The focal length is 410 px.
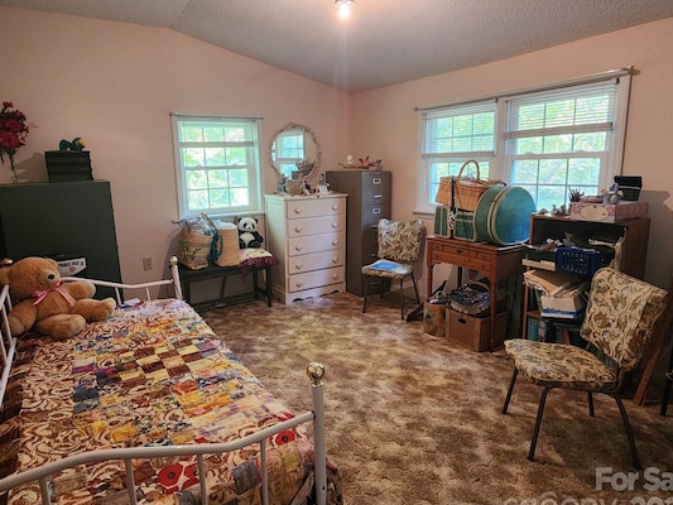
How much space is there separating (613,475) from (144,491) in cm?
197

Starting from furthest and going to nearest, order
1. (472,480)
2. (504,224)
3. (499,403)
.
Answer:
1. (504,224)
2. (499,403)
3. (472,480)

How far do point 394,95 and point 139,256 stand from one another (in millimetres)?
2964

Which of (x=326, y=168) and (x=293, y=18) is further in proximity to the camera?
(x=326, y=168)

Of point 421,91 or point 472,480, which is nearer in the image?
point 472,480

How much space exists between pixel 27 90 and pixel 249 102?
6.06ft

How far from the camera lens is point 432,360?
9.80 ft

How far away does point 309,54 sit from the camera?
3.70 metres

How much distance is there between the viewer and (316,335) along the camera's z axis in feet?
11.2

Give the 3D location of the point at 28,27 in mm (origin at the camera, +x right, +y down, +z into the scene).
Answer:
(-2365, -1731, 2989)

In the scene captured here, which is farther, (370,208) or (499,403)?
(370,208)

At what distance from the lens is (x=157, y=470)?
1.22 meters

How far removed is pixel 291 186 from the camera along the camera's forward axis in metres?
4.11

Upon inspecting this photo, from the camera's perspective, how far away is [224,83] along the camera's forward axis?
3.90 m

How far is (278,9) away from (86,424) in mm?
2835

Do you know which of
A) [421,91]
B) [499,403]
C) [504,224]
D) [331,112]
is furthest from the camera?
[331,112]

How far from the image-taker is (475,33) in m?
2.87

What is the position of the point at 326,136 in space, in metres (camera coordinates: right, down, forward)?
(-0.12, -1.32, 4.61)

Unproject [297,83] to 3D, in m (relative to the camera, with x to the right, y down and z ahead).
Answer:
(-0.42, -1.81, 4.31)

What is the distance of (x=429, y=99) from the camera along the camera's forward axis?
3.81 metres

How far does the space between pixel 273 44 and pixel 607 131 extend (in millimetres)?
2719

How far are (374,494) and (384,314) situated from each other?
6.96 feet

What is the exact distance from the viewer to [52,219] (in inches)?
112
